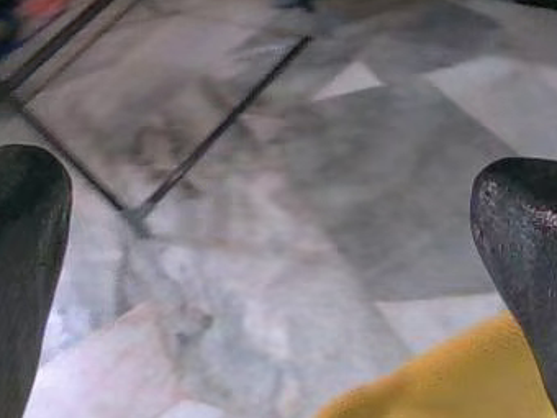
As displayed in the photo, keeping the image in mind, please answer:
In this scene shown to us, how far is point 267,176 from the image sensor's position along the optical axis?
115.6 cm

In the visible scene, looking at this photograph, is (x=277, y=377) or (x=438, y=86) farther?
(x=438, y=86)

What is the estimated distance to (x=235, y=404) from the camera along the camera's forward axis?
921 mm

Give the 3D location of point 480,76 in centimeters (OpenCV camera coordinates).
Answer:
(33.7, -22.3, 111.3)

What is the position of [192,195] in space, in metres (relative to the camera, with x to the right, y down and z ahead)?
(-0.158, -0.025, 1.200)

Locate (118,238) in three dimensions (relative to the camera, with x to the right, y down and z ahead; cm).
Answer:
(-29.3, 5.3, 120.4)

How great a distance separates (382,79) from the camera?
1198 mm

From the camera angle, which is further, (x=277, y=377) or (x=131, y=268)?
(x=131, y=268)

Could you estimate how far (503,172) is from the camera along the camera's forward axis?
97 mm

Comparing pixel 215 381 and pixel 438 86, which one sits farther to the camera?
pixel 438 86

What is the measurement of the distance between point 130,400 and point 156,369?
5.7 centimetres

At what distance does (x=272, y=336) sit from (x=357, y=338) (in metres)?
0.125

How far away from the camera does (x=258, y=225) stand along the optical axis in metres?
1.097

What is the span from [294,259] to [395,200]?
0.585ft

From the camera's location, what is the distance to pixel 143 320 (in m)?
1.065

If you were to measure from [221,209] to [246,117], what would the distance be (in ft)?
0.730

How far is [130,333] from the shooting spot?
1059 mm

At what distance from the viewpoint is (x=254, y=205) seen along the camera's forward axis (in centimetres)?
112.7

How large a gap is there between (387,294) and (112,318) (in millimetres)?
456

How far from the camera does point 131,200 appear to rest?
125.4 centimetres

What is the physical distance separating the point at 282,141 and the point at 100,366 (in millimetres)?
491
